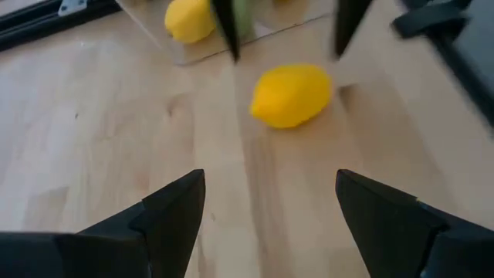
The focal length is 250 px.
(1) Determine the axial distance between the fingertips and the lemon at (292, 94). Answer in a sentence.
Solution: The approach-axis offset between the TCP and the lemon at (292, 94) is 96 mm.
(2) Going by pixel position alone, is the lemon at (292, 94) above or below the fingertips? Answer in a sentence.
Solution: In the camera image, the lemon at (292, 94) is above the fingertips.
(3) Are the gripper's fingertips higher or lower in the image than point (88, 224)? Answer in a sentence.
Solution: In the image, the gripper's fingertips appear higher than point (88, 224).
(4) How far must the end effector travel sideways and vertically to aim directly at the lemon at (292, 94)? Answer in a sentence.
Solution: The sideways and vertical offset from the gripper's axis to the lemon at (292, 94) is 22 mm right and 24 mm up.
